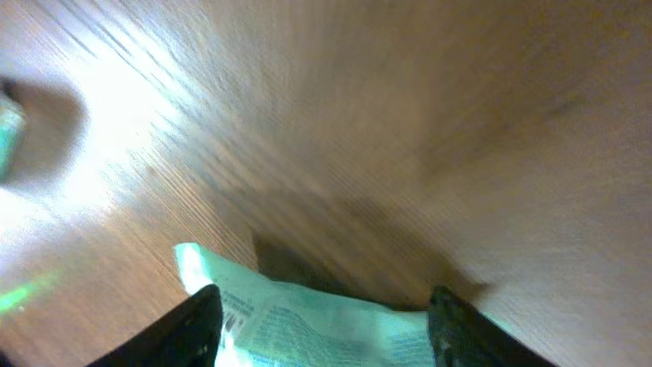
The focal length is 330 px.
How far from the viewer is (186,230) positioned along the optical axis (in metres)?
0.164

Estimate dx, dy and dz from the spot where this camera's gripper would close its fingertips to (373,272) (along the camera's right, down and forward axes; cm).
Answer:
(2.1, 0.2, 4.0)

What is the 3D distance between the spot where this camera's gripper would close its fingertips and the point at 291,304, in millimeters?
39

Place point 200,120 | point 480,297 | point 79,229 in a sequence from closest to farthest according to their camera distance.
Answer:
point 480,297 < point 200,120 < point 79,229

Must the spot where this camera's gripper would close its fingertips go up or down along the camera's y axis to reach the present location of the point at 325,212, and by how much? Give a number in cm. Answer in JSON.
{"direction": "up", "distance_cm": 2.3}

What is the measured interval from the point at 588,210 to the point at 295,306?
0.346ft

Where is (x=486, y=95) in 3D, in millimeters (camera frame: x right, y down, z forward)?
(51, -27, 104)

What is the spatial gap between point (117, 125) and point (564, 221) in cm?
19.1

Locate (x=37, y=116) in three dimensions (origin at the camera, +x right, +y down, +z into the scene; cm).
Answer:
(-15.6, -3.6, 17.9)

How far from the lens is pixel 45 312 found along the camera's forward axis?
236 millimetres

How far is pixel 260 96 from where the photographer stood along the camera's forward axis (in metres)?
0.130

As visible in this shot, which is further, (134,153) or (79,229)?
(79,229)

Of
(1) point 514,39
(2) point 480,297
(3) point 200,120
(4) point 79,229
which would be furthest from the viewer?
(4) point 79,229

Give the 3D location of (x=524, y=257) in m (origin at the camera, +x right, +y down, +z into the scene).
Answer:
(0.069, 0.026, 0.113)

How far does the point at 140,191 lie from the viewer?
0.549ft

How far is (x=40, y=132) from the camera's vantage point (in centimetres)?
18.2

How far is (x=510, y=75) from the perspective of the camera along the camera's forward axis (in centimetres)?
10.0

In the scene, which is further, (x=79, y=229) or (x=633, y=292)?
(x=79, y=229)

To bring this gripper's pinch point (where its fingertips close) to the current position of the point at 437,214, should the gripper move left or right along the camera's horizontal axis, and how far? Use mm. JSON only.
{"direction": "right", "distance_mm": 42}

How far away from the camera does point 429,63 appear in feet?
0.350

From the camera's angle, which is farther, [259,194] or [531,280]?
[259,194]

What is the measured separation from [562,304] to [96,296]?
24.7cm

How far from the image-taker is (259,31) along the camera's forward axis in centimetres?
12.3

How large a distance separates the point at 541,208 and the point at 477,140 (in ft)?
0.100

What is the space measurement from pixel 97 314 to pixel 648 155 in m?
0.283

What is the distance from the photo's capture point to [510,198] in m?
0.109

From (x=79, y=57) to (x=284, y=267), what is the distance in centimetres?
14.0
